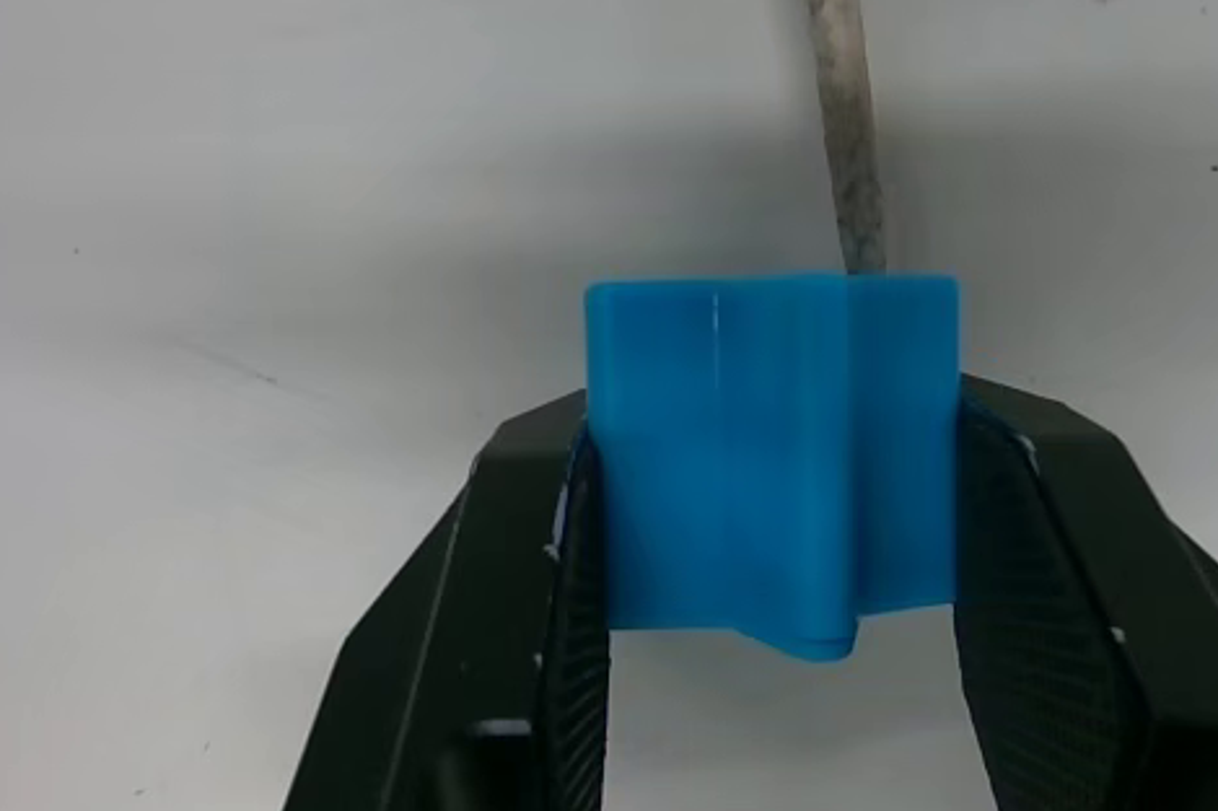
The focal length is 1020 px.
1cm: is the blue star-shaped block wider than that?
=> Yes.
How far from the camera would you say the blue star-shaped block is?
=> 7.8cm.
